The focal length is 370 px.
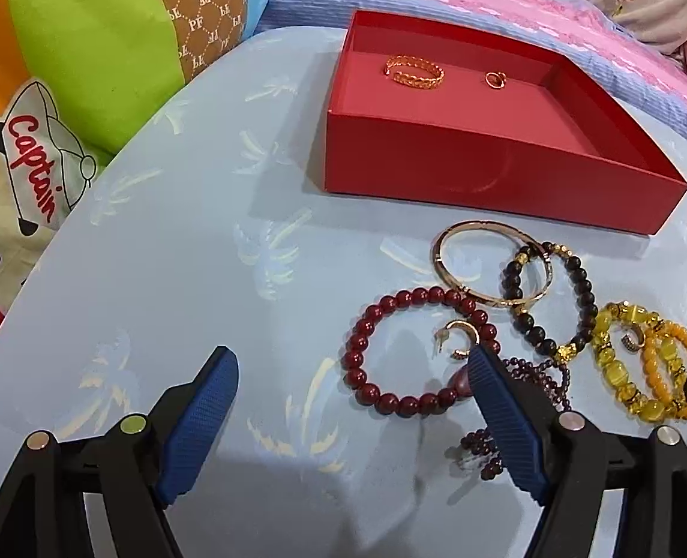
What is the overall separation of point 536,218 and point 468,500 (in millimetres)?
164

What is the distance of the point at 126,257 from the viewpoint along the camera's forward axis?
6.41 inches

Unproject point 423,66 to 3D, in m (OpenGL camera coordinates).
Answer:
(0.079, 0.209, -0.317)

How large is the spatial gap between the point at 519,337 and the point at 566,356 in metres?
0.025

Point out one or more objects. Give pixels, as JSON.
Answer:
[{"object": "smaller ring", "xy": [497, 80]}, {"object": "small gold hoop earring", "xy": [461, 338]}, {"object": "black bead bracelet", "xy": [548, 299]}, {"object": "dark red bead bracelet", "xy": [398, 353]}, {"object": "thin gold bangle", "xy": [491, 267]}, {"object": "gold chain-pattern ring", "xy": [414, 72]}]

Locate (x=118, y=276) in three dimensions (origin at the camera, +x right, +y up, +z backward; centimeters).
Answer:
(-11.0, -0.1, -15.6)

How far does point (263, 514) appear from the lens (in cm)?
10.8

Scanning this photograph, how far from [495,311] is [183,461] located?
14.3cm

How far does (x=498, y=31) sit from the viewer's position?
1.296 ft

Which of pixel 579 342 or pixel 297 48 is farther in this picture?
pixel 297 48

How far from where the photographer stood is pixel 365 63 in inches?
12.41

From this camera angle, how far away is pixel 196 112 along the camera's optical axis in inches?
9.52

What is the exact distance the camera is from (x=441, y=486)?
0.117 meters

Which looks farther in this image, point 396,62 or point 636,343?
point 396,62

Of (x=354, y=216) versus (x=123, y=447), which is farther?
(x=354, y=216)

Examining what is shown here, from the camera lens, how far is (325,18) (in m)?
0.423

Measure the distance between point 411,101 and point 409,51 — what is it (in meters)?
0.107

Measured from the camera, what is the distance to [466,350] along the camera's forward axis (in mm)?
151
